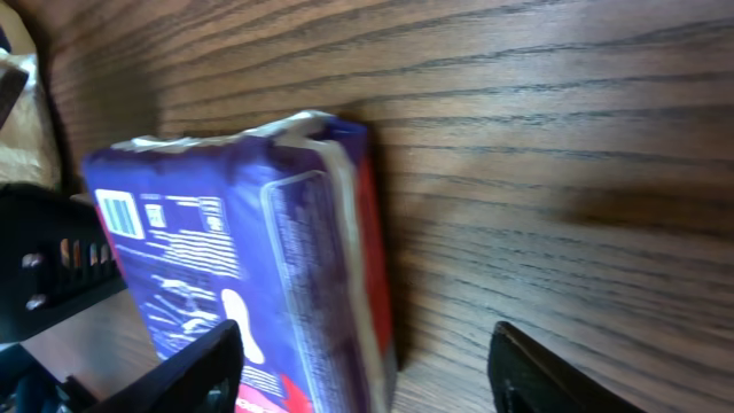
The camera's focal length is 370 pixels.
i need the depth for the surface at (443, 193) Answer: 13.0 centimeters.
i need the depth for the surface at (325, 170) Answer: 10.6 centimeters.
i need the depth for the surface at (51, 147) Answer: 29.1 centimeters.
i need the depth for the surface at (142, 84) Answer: 20.9 centimeters.
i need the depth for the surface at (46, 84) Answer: 27.9 centimeters.
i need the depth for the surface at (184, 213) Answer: 12.3 centimeters.
